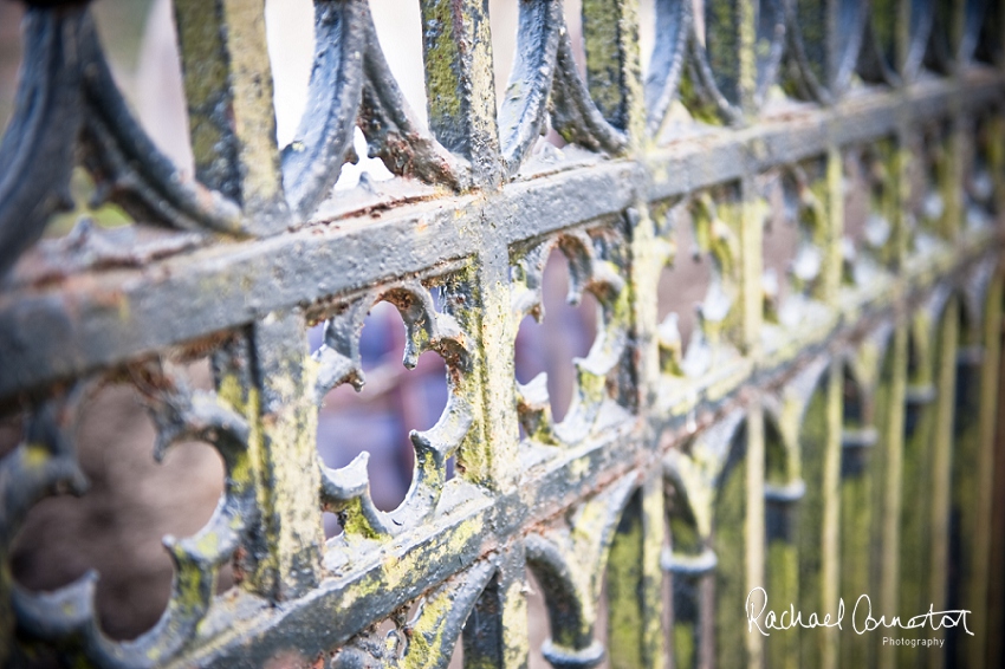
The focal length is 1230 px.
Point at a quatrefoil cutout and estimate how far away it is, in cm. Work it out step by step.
Pixel: (425, 443)
Edges: (382, 536), (408, 280)
Span in the image = √((408 - 382)² + (536 - 280)²) = 257 px
Physical span ≈ 11.0 cm
Depth = focal length · physical span / span in the image = 1230 · 11.0 / 257 = 52.6 cm
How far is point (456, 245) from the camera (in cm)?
53.7
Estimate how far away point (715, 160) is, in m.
0.672
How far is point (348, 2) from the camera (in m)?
0.495
